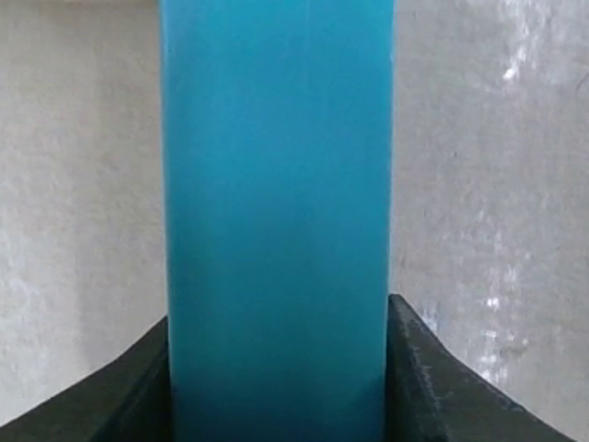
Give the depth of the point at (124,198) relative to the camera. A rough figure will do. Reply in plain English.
From the lens, the point at (124,198) is about 15 centimeters away.

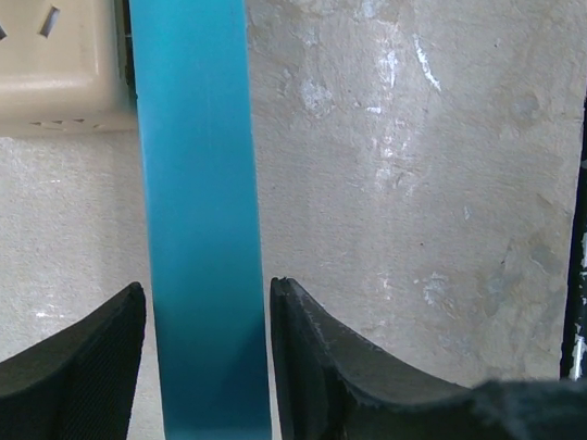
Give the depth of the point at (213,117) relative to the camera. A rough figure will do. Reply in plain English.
From the lens, the point at (213,117) is about 12 centimeters away.

